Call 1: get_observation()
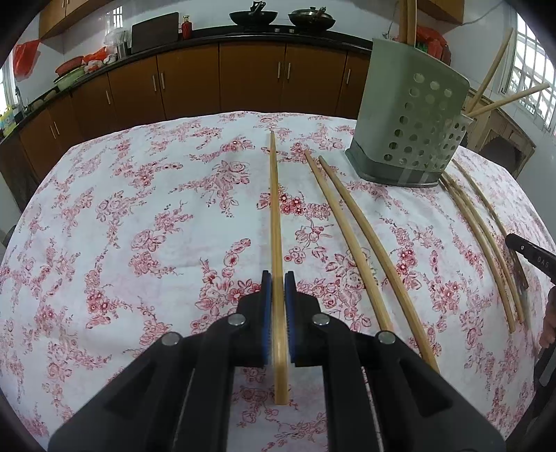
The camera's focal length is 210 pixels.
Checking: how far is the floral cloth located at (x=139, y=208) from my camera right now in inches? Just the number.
6.4
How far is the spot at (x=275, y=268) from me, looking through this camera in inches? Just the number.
5.3
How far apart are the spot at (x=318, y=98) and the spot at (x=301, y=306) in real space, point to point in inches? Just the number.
56.4
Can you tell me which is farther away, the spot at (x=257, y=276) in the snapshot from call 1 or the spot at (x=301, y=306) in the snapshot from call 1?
spot at (x=257, y=276) in the snapshot from call 1
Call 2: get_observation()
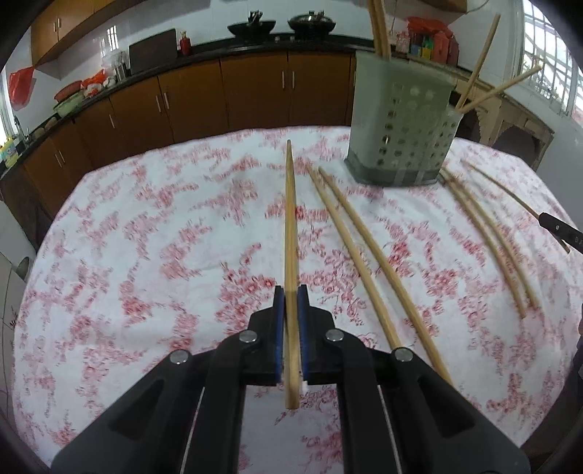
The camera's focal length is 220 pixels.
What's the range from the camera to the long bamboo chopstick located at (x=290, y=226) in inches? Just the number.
6.6
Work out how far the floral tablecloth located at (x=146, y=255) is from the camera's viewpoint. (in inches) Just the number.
7.2
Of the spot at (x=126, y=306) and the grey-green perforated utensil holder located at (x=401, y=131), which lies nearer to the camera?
spot at (x=126, y=306)
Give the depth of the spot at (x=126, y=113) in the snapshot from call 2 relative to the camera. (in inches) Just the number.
38.4
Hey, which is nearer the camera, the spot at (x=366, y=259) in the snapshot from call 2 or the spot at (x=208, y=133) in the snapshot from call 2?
spot at (x=366, y=259) in the snapshot from call 2
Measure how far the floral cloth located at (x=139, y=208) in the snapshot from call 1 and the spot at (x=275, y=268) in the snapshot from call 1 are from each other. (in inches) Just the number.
5.3
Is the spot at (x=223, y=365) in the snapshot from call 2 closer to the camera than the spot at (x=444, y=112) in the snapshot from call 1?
Yes.
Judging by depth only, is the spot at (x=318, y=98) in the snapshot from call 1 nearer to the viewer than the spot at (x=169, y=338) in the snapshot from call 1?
No.
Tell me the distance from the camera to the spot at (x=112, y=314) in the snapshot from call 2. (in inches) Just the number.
5.6
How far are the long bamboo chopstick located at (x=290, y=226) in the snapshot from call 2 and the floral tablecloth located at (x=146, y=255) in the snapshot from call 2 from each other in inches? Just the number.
5.6
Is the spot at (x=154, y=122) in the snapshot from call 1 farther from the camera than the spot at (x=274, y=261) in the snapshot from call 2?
Yes.
